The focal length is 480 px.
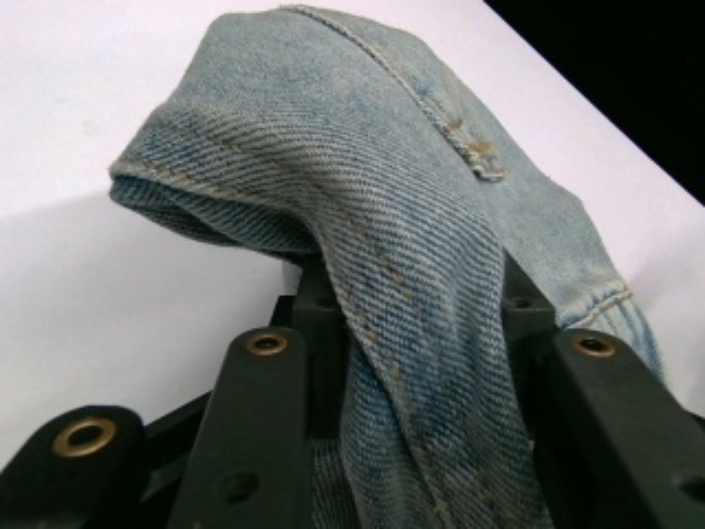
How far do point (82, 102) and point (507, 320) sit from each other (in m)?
0.22

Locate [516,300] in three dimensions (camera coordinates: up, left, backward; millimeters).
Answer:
(-6, -29, -82)

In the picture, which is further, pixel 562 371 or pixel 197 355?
pixel 197 355

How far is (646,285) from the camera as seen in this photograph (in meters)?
0.31

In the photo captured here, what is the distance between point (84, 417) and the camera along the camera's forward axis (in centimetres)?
6.2

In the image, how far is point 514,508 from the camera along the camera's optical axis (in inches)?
2.90

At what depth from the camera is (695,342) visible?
0.981ft

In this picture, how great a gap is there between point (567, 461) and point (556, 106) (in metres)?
0.41

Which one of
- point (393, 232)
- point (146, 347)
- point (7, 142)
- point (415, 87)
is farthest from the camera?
point (7, 142)

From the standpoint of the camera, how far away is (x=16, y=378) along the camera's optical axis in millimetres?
149

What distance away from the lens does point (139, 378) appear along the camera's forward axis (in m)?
0.16

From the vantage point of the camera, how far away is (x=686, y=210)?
0.40 metres

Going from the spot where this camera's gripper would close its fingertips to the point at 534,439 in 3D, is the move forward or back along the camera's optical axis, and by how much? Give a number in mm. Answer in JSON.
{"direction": "back", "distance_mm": 36}

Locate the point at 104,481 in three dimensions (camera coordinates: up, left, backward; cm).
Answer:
(-2.3, 2.7, -5.2)

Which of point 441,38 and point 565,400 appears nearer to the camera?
point 565,400

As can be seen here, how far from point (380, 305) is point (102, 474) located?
0.04m

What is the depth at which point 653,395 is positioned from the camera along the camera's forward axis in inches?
2.42

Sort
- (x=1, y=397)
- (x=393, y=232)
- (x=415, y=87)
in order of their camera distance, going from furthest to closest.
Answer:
(x=1, y=397) > (x=415, y=87) > (x=393, y=232)

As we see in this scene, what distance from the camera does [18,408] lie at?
5.72 inches

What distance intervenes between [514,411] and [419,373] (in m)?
0.02

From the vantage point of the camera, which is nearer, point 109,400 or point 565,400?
point 565,400

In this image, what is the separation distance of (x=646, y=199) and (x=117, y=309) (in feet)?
1.29

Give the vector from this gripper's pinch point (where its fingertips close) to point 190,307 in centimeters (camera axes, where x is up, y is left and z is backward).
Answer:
(-1.4, 7.5, -7.2)

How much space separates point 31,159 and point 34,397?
0.323 ft

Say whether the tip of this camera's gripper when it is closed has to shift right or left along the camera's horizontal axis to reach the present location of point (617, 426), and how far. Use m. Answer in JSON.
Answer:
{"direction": "right", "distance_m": 0.018}

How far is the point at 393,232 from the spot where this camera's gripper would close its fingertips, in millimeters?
34

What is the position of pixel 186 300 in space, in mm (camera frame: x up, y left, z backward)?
(-14, 63, -184)
